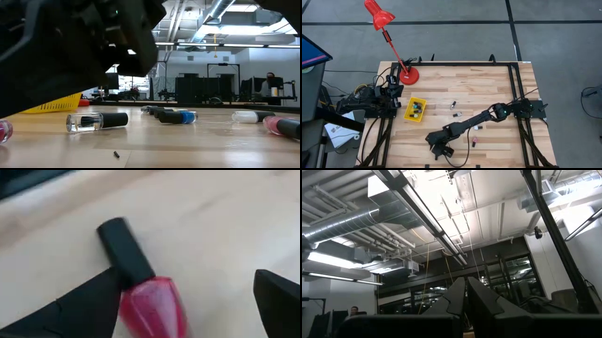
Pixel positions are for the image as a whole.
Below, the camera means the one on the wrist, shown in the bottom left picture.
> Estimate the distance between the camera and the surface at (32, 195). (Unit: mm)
139 millimeters
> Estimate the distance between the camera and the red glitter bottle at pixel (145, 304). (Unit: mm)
111 millimeters
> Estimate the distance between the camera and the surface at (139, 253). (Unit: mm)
122 millimeters
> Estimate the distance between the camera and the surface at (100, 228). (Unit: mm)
128 millimeters
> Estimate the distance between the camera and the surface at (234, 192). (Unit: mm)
151 millimeters
